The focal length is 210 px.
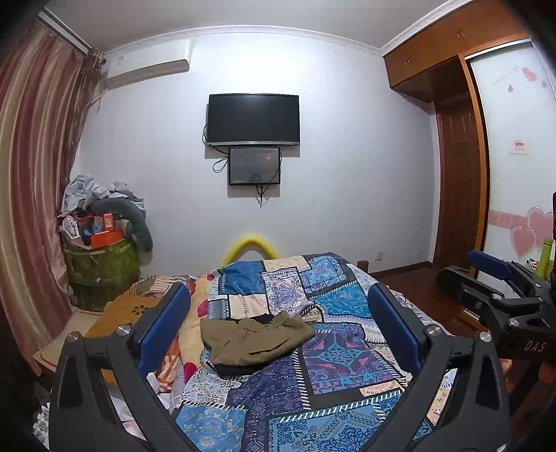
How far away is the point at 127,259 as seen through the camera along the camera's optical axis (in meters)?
1.322

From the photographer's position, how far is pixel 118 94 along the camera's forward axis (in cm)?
129.7

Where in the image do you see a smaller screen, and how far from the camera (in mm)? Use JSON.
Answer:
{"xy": [254, 166], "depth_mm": 1589}

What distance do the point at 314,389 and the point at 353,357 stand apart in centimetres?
15.7

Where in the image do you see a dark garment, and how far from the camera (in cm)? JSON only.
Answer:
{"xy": [231, 369], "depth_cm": 45.5}

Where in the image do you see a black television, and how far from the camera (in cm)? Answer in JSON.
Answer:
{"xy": [253, 119], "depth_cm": 153.0}

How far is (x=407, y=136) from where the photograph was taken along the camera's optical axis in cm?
187.6

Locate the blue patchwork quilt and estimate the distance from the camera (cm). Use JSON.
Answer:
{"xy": [344, 351], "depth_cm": 46.0}

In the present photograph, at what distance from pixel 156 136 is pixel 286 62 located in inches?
51.66

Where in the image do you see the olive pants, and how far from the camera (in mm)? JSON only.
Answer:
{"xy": [255, 337], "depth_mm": 554}

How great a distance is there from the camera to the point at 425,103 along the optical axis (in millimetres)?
1859

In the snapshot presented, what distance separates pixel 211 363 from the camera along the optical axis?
45.3cm

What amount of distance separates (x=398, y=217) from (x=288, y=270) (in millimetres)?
1617

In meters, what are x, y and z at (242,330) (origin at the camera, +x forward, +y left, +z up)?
(0.596, 0.114, -0.327)

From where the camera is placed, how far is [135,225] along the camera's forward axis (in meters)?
1.409

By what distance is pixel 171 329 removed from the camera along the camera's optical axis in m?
0.090

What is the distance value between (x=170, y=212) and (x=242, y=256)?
2.338 feet

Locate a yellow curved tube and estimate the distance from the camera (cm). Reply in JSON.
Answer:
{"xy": [251, 245], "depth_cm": 174.6}

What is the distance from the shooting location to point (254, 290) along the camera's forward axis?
0.866 m

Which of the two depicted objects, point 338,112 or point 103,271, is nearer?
point 103,271

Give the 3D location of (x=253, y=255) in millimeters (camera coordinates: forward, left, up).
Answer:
(1768, 211, -261)

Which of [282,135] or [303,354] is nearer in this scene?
[303,354]
